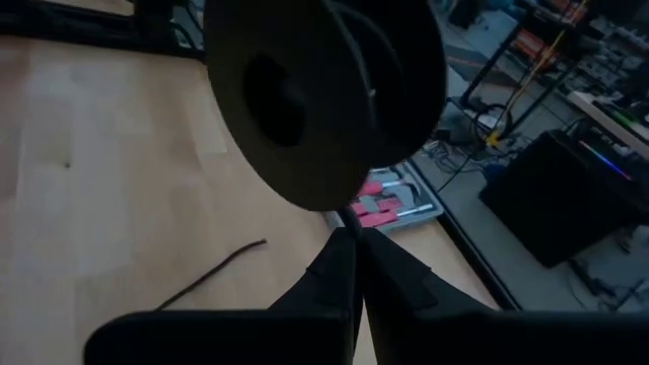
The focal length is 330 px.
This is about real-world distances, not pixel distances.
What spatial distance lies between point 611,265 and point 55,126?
309.6cm

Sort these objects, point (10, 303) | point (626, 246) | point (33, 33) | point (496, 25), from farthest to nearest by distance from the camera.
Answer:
point (496, 25), point (626, 246), point (33, 33), point (10, 303)

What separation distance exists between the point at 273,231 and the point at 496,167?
2.467 meters

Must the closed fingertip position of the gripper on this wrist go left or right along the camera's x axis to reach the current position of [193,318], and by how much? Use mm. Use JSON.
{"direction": "left", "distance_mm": 25}

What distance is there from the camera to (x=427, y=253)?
18.82 inches

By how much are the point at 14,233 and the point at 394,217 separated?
0.414 meters

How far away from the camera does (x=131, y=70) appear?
0.491 meters

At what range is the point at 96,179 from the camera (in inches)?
13.84

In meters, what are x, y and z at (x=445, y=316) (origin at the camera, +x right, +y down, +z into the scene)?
(0.018, 0.020, 0.049)

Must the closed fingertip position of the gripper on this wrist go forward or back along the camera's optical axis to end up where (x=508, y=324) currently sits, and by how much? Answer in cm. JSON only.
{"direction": "back", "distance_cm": 7.4}

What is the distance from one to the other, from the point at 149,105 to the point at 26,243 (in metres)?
0.236

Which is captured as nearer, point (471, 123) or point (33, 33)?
point (33, 33)

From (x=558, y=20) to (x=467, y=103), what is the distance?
90.8 cm

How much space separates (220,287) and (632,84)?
19.460 ft

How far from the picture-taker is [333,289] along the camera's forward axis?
0.064 metres

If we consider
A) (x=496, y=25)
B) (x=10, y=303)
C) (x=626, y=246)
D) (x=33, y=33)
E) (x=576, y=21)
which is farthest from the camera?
(x=496, y=25)

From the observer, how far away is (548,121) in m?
3.472

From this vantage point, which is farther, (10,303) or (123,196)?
(123,196)

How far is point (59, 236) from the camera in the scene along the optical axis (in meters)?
0.300

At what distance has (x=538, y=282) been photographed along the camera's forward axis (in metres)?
1.878

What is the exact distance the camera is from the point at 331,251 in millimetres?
83

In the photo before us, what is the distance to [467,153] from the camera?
2.612 metres

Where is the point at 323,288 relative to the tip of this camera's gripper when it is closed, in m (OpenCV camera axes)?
(-0.011, 0.002, -0.045)

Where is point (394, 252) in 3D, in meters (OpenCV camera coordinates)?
(0.017, 0.017, 0.083)

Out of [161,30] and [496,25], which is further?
[496,25]

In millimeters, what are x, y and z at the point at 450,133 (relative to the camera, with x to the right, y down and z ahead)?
(1017, -421, 2702)

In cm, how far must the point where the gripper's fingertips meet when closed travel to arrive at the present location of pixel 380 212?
36.4
